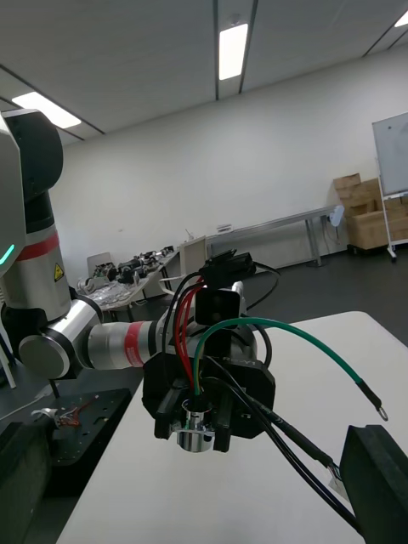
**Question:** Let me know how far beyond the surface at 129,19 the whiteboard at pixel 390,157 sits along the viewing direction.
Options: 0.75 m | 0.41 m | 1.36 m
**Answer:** 1.36 m

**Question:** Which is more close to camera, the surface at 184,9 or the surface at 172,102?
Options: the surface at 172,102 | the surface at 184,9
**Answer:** the surface at 184,9

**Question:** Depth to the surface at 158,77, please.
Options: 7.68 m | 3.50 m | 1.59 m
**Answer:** 3.50 m

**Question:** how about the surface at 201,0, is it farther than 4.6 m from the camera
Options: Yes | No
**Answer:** No

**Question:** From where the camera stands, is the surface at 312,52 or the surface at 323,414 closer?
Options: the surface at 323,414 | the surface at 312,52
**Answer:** the surface at 323,414

